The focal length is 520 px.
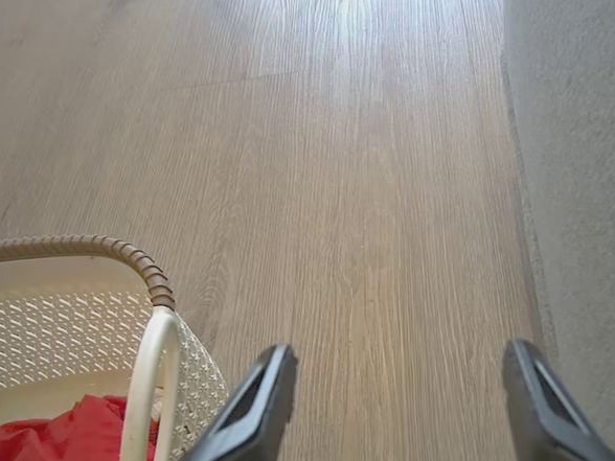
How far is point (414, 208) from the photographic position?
475mm

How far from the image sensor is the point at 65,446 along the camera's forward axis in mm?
363

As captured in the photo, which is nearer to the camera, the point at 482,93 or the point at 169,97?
the point at 482,93

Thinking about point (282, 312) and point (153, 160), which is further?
point (153, 160)

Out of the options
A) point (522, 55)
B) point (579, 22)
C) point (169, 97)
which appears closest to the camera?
point (579, 22)

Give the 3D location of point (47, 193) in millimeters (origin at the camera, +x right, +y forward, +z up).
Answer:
(-279, 622, 37)

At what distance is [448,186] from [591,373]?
0.309 metres

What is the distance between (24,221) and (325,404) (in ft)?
1.320

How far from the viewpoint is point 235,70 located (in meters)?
0.667

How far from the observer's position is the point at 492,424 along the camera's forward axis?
1.138ft

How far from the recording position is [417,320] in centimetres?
41.0

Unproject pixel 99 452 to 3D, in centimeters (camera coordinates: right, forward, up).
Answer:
(-13.4, 35.1, -14.5)

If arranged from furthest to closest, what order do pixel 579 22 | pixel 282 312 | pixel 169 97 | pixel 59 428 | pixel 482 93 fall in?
1. pixel 169 97
2. pixel 482 93
3. pixel 282 312
4. pixel 59 428
5. pixel 579 22

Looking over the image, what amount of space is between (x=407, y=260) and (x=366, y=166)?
4.71 inches

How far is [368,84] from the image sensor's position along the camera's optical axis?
59.2 cm

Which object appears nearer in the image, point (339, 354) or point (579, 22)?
point (579, 22)

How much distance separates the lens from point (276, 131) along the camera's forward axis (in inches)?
22.96

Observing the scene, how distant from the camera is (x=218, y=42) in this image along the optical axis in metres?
0.712

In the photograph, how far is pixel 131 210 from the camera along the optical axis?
56.8 centimetres

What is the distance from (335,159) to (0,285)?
307mm

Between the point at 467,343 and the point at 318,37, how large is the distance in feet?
1.451

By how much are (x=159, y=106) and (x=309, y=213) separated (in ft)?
0.877

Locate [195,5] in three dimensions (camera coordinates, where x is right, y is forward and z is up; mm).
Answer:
(-151, 781, 310)
